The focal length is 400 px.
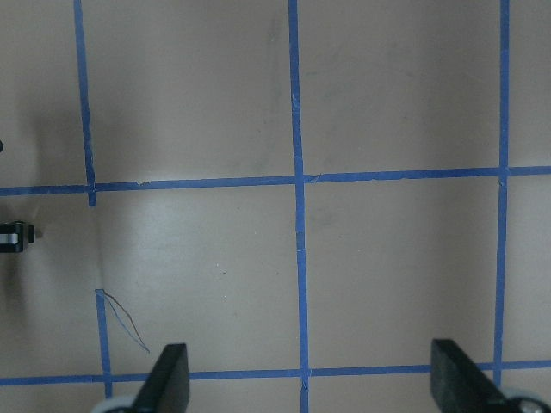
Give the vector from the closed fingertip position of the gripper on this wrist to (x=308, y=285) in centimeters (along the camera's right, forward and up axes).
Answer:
(2.3, 32.3, -3.9)

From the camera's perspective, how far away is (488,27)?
0.45 m

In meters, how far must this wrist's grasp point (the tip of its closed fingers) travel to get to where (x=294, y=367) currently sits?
0.36

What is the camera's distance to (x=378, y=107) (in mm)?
458

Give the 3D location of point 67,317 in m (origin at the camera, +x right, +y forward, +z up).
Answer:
(-0.263, 0.489, -0.140)

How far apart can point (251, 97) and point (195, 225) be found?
16.4 centimetres

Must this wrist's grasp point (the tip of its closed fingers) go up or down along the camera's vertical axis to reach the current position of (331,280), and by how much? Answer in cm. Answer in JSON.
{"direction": "down", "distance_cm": 3.2}

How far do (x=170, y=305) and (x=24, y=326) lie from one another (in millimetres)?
186

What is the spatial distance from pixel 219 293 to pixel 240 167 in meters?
0.16

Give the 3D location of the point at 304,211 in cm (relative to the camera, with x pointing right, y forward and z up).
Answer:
(2.8, 47.2, -0.9)

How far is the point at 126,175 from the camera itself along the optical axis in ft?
1.54

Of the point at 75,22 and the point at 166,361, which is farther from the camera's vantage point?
the point at 75,22

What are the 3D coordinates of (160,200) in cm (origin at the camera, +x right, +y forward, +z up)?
(-14.3, 47.2, 0.3)

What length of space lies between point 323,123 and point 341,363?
0.966 ft

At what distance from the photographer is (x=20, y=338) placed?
493 mm

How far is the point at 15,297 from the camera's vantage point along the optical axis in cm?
48.7

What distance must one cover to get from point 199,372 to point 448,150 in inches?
15.94

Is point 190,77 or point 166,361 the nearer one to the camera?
point 166,361

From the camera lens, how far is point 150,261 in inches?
18.92

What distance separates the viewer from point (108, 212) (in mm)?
474

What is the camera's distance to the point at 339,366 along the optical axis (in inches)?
19.45

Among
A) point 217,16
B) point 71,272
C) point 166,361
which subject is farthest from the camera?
point 71,272

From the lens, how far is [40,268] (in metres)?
0.48

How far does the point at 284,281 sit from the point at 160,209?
0.17m

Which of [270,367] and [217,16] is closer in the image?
[217,16]

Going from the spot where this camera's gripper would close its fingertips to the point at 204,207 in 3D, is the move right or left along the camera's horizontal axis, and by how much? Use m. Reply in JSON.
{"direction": "left", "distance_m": 0.101}

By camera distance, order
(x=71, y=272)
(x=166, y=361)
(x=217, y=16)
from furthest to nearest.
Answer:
(x=71, y=272)
(x=217, y=16)
(x=166, y=361)
